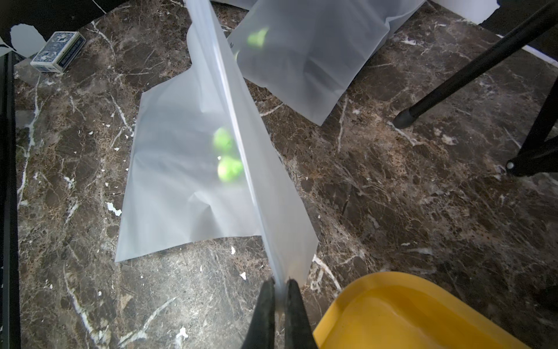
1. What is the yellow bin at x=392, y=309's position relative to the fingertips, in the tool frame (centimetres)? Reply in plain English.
10.6 centimetres right, 9.1 centimetres down and 4.9 centimetres forward in the gripper frame.
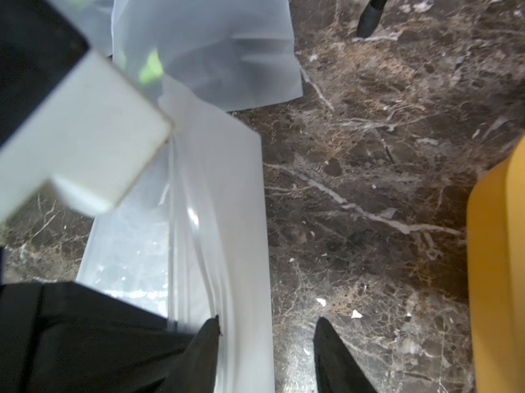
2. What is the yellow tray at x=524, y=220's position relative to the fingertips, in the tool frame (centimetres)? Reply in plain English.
12.7 centimetres right, 3.2 centimetres up and 3.1 centimetres forward in the gripper frame.
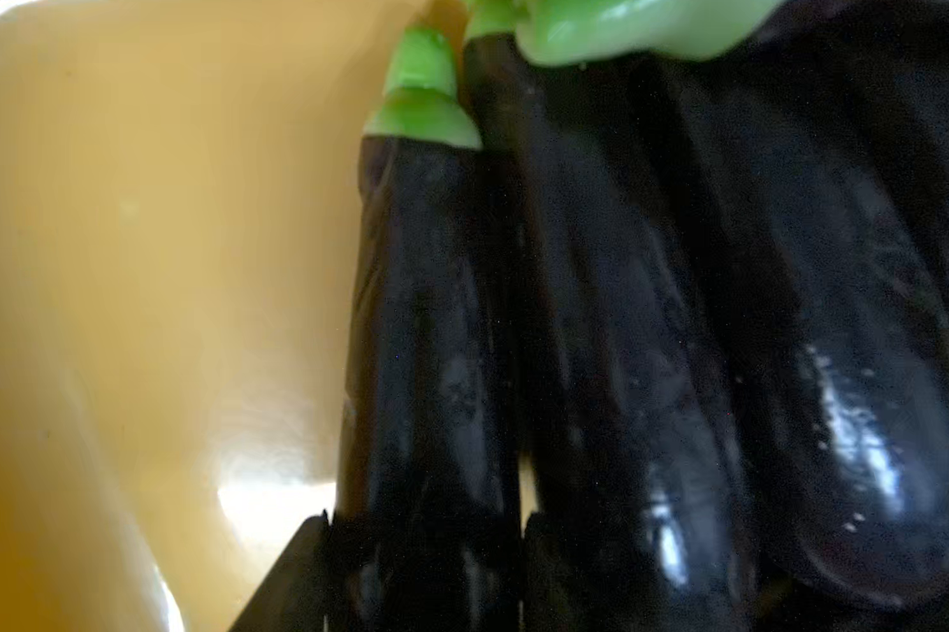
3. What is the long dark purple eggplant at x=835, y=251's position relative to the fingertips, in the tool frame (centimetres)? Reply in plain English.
6.5 centimetres right, 6.3 centimetres up and 0.1 centimetres forward in the gripper frame.
